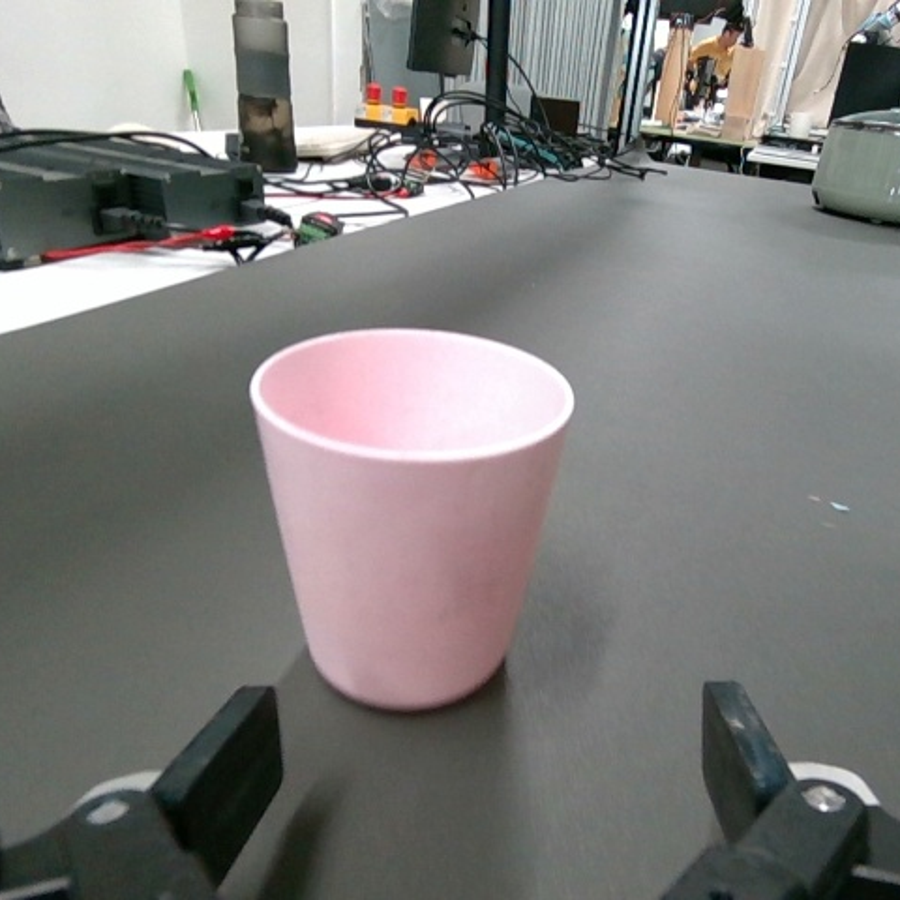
In the left-right direction, how far is the pink cup from the fingers, in centimeters? No need to be exact. Say it as you would aloud. one centimetre left
